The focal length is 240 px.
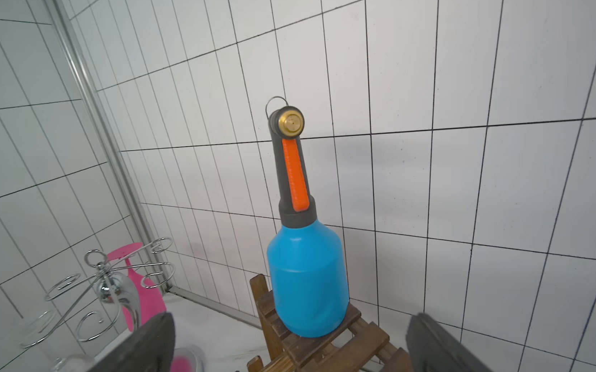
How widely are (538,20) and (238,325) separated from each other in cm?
77.1

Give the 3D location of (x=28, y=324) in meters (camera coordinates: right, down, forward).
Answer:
(-0.658, 0.315, 0.565)

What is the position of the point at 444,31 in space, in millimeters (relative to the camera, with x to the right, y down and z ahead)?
(169, -167, 284)

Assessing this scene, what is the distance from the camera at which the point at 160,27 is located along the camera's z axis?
1.574 feet

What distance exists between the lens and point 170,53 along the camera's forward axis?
49.1 centimetres

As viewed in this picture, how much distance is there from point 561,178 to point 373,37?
0.882ft

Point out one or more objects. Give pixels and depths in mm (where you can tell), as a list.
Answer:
- dark wooden shelf rack (333, 364): 261 mm
- blue bottle (306, 285): 256 mm
- chrome glass holder (105, 282)
- pink glass (143, 289)

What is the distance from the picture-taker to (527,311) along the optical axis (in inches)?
13.30

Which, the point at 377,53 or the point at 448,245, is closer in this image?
the point at 377,53

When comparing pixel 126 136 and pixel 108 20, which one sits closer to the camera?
pixel 108 20

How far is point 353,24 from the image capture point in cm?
33.8

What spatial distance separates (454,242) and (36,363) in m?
0.97

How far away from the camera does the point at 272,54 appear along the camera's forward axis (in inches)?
16.03

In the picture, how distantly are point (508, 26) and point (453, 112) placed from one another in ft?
0.29

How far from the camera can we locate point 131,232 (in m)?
0.77

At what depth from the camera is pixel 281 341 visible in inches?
11.78

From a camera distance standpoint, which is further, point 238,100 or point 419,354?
point 238,100

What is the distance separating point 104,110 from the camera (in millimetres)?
668
